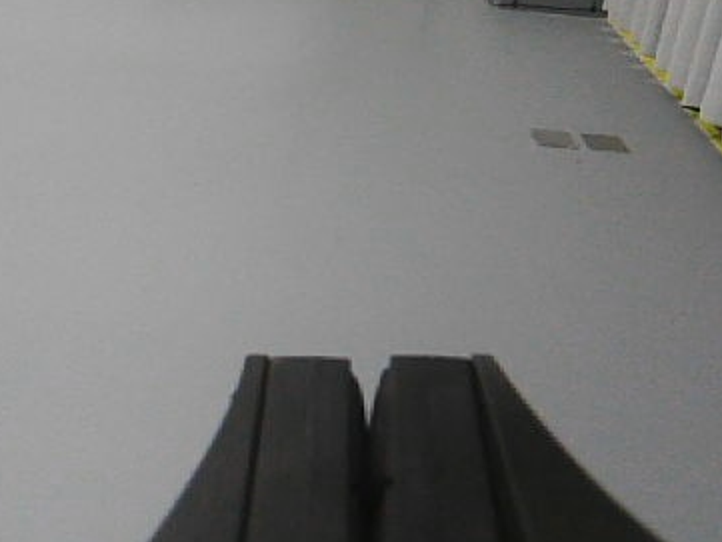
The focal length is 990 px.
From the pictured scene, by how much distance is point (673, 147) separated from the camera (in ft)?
8.703

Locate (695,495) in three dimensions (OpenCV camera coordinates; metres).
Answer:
(0.486, 0.322, 1.494)

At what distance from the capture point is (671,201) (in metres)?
2.365

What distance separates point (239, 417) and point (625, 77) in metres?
3.192

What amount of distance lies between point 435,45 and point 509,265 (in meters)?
1.418

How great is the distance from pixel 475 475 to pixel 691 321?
1.898m

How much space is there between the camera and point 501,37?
3396mm

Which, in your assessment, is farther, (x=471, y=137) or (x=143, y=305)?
(x=471, y=137)

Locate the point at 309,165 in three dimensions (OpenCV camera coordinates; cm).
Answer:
(-12.3, -25.3, 236.3)

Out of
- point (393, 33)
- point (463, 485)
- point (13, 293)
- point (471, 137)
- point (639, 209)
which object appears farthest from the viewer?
point (393, 33)

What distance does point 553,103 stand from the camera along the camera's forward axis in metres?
2.877

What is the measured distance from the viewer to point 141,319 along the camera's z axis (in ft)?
5.744

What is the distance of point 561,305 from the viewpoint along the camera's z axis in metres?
1.913

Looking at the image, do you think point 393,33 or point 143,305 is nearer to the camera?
point 143,305

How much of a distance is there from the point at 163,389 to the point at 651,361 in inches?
33.13

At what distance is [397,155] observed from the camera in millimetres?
2455

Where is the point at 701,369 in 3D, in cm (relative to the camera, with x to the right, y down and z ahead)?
(59.4, 16.9, 176.9)

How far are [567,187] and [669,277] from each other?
1.370 ft

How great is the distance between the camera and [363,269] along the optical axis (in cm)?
196.6

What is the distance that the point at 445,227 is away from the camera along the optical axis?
7.036 feet

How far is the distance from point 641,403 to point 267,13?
2178mm

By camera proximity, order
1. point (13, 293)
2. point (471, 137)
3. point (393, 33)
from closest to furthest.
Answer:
point (13, 293), point (471, 137), point (393, 33)
